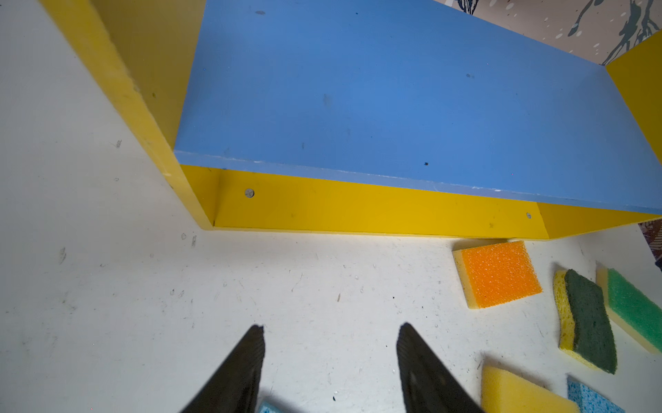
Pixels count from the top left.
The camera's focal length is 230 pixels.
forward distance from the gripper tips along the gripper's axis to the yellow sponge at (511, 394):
0.072 m
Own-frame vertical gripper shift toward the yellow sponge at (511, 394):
down
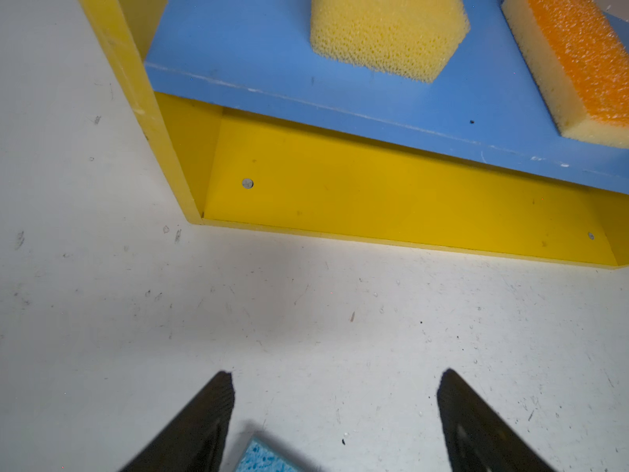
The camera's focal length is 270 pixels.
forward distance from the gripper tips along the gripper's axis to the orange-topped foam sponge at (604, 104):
0.097 m
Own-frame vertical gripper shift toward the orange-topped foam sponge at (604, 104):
up
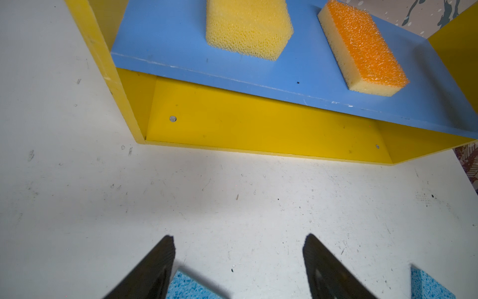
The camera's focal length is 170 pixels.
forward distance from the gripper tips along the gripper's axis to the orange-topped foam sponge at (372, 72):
0.120 m
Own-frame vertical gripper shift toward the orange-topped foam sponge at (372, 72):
up
